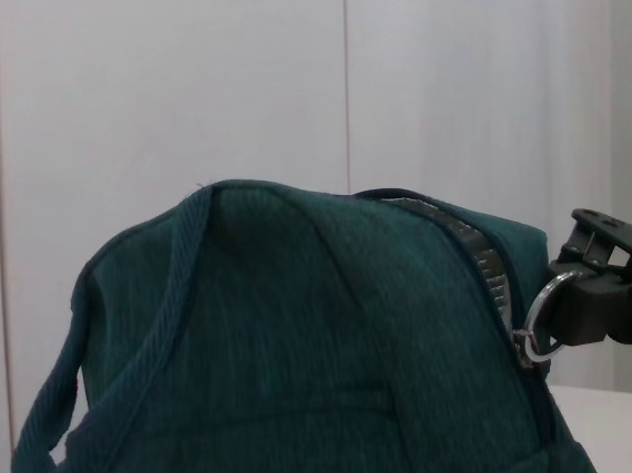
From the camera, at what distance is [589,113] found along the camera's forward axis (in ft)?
4.68

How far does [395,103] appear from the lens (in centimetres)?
77.6

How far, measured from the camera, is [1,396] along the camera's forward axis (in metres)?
0.40

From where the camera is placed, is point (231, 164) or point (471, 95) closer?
point (231, 164)

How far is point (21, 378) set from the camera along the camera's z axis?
0.41 metres

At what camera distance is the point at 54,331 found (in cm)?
42.5

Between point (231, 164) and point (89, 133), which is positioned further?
point (231, 164)

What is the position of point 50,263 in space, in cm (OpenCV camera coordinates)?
(-16.7, 1.7, 42.3)

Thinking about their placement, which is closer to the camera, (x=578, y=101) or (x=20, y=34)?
(x=20, y=34)

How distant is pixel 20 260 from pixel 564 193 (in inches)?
43.26

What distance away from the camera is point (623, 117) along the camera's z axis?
1.60 metres

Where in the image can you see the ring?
[540,321]

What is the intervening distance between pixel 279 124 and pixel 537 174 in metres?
0.69

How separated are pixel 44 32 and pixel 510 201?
800 mm

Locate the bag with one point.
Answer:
(302, 367)

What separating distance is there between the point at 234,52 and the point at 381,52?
0.798 ft

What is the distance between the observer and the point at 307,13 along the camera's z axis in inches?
25.34

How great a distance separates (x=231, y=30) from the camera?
55.9 cm

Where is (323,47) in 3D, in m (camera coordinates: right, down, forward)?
(0.007, -0.185, 0.663)
